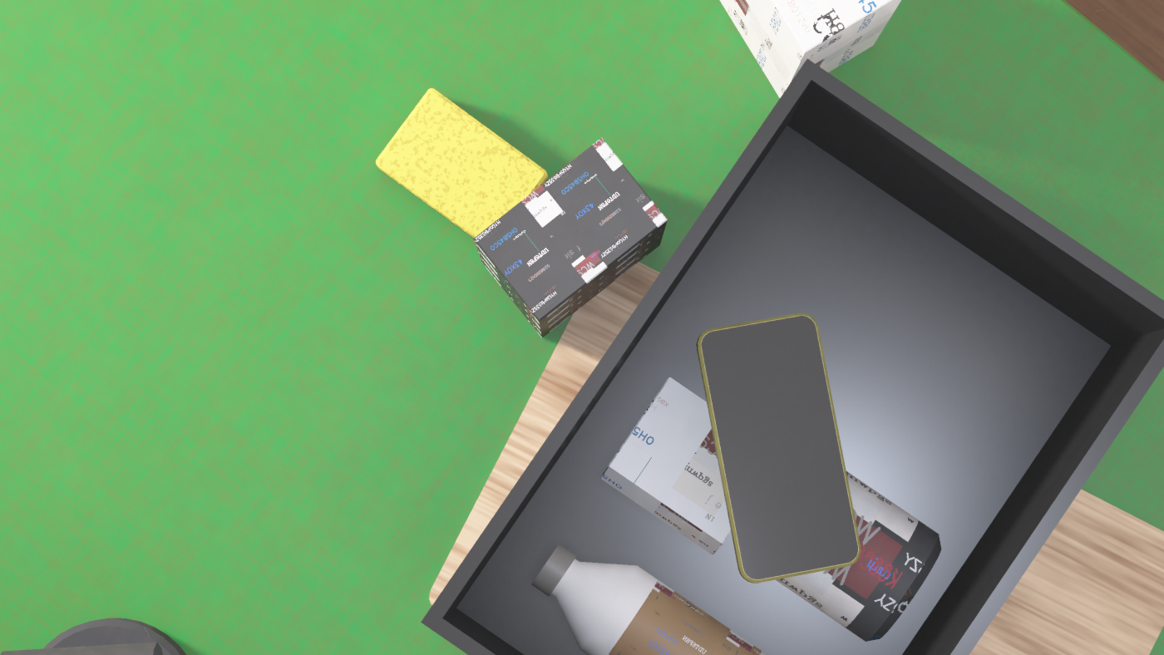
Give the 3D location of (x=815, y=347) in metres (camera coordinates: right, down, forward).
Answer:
(0.139, 0.012, 1.999)

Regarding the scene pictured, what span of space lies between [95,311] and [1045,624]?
24.38 inches

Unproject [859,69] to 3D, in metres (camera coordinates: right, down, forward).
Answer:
(0.173, -0.161, 2.097)

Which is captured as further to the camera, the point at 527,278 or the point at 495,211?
the point at 495,211

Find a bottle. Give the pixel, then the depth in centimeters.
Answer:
(631, 612), 201.3 centimeters

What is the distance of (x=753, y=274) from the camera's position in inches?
82.14

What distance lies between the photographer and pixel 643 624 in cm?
201.2

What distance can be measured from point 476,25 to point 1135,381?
491mm

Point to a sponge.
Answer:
(458,164)

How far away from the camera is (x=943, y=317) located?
6.840 ft

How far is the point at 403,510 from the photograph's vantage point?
6.826ft

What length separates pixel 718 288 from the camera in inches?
82.12

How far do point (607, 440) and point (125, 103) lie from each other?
366 mm

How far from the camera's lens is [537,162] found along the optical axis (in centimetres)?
209.3

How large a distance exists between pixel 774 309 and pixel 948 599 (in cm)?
21.0

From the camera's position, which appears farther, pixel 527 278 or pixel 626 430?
pixel 626 430

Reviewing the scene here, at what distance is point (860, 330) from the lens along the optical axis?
2084 millimetres

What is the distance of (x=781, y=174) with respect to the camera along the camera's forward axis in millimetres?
2090
